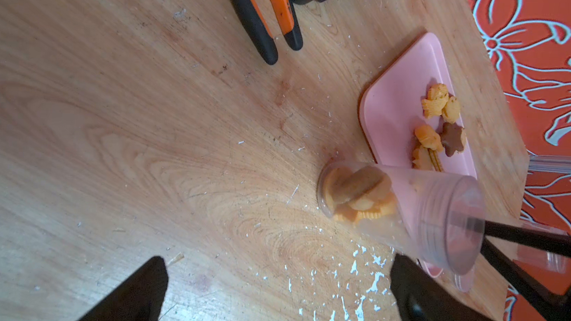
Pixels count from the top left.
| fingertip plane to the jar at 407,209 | 7.2 cm. |
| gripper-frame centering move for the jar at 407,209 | Right: 10.0 cm; down: 3.8 cm. |
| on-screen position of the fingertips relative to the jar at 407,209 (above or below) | Below. |
